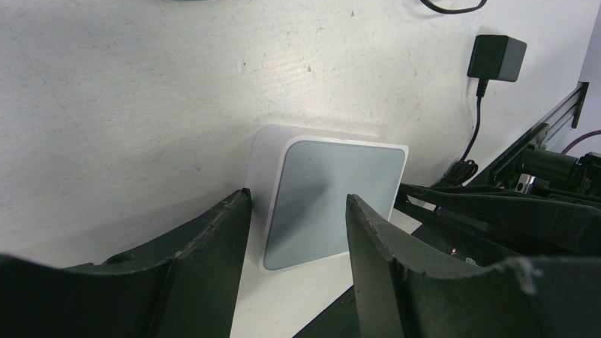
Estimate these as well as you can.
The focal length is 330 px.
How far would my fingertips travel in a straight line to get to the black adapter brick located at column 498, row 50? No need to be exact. Around 218 mm.
